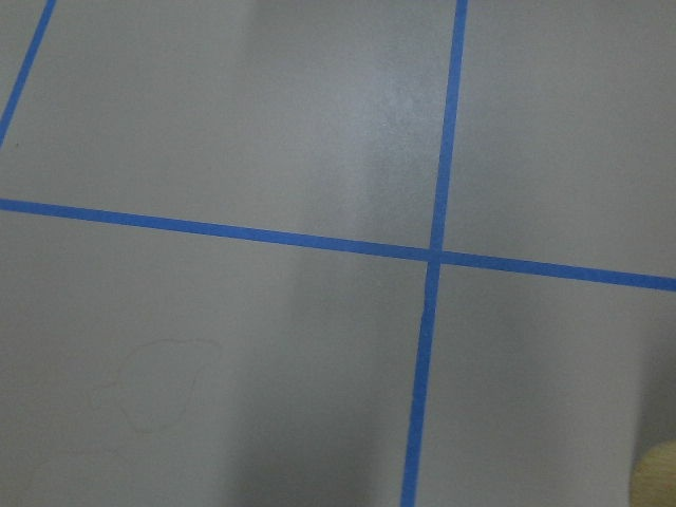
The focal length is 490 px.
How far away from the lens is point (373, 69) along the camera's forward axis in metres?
0.435

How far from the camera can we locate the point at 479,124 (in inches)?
16.22

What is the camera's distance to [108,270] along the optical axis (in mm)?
400

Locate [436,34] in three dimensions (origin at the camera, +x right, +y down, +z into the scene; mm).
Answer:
(88, -196, 440)

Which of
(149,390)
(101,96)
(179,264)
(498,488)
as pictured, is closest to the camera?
(498,488)

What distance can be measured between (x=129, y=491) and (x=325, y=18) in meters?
0.427

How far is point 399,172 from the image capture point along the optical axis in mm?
405

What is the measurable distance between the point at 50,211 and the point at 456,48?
0.383 meters

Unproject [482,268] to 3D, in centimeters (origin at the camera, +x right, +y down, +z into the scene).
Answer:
(11.0, 1.3, 37.8)

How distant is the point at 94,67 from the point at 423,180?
1.067 feet

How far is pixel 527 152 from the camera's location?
1.317 feet

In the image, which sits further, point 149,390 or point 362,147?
point 362,147

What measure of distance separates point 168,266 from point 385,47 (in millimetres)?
270

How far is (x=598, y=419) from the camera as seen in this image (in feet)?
1.119

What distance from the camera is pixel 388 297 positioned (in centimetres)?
37.7

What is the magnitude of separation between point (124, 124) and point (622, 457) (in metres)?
0.476

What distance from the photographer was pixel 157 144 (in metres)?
0.430

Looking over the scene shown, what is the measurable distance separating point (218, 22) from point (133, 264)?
24.2 centimetres

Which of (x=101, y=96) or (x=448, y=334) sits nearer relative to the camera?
(x=448, y=334)

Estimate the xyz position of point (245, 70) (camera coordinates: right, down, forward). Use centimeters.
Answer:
(-8.5, -16.5, 44.5)

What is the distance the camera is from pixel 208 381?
1.210 feet

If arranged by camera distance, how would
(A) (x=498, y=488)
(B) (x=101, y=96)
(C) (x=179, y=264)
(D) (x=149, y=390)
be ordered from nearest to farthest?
(A) (x=498, y=488), (D) (x=149, y=390), (C) (x=179, y=264), (B) (x=101, y=96)

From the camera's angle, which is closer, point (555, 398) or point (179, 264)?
point (555, 398)
